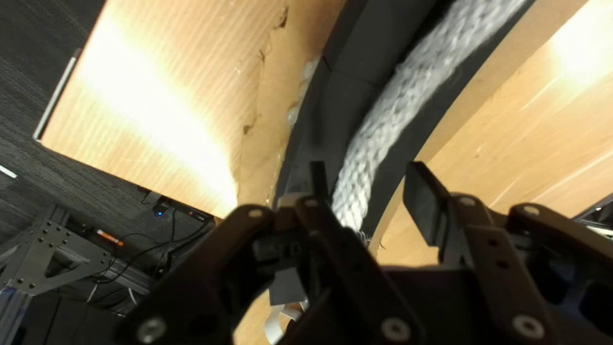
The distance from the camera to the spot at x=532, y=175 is 0.324 meters.
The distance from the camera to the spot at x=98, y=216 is 1.456 meters.
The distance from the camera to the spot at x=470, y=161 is 0.301 meters.
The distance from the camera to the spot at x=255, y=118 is 0.236 meters.
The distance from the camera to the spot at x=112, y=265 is 1.614 meters.
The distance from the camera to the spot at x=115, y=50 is 0.197 meters.
